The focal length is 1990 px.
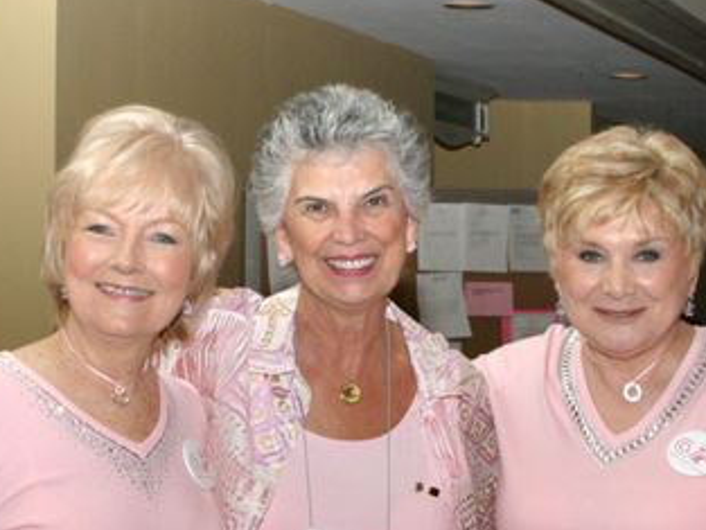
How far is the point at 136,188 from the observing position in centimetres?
251

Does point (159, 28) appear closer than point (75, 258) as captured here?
No

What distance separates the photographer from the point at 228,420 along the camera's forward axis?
281 centimetres

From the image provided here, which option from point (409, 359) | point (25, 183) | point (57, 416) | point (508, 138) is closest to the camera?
point (57, 416)

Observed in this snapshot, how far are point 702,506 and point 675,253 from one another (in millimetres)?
378

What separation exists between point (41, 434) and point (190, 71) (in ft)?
17.6

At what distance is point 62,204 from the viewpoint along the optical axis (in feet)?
8.33

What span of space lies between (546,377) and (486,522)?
0.76ft

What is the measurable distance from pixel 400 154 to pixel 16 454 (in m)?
0.81

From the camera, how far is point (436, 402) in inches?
114

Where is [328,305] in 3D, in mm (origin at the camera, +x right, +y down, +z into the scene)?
(-36, 60, 2928)

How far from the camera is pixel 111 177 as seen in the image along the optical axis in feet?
8.24

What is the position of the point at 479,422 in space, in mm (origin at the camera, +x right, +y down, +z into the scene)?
(185, 232, 2909)

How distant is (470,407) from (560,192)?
34cm

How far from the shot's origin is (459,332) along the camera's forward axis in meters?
8.01

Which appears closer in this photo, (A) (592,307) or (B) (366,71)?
(A) (592,307)

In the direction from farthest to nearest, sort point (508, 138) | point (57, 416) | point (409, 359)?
point (508, 138)
point (409, 359)
point (57, 416)

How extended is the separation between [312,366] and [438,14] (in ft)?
19.1

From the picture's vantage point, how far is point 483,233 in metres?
8.18

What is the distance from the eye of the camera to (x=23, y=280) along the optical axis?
7114 mm

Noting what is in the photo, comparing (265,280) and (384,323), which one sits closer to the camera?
(384,323)

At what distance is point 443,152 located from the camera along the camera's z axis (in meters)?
12.6

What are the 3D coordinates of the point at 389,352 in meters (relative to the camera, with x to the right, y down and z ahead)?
(0.05, 0.13, 2.99)
